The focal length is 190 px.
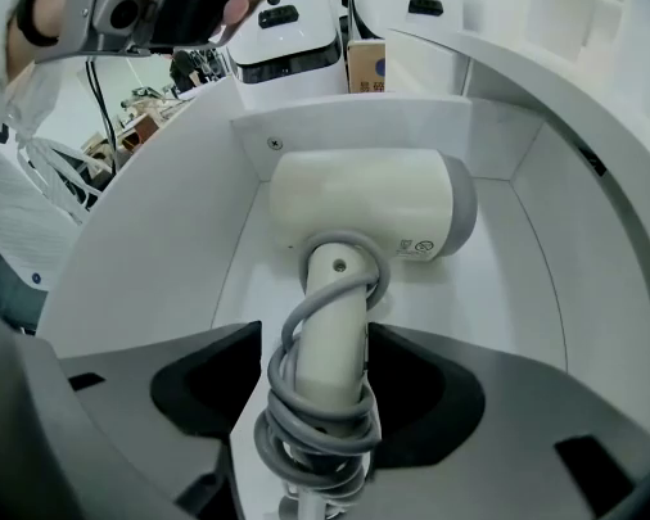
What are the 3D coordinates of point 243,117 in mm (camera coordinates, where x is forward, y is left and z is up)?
(138, 74, 128)

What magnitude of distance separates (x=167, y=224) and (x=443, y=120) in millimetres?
223

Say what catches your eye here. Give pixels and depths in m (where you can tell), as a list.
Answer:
- hair dryer [371, 209]
- open white drawer [158, 253]: 0.096 m

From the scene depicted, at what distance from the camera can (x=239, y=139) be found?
0.510ft

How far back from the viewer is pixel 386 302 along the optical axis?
13.7cm

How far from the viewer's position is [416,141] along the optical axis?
5.66 inches

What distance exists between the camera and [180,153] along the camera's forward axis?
0.323 ft

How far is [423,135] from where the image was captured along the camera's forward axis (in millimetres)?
138

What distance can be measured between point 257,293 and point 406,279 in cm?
11.6

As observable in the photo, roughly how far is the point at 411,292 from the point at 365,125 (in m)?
0.139

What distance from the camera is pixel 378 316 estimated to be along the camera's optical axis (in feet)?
0.441

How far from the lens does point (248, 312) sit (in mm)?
147

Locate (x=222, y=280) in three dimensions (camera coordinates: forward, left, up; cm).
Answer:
(15.8, 8.9, -2.0)

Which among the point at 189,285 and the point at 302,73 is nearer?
the point at 189,285

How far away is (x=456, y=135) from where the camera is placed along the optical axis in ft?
0.433

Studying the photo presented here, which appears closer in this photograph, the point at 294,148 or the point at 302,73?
the point at 294,148

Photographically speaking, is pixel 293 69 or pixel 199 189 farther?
pixel 293 69

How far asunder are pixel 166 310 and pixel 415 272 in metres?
0.177
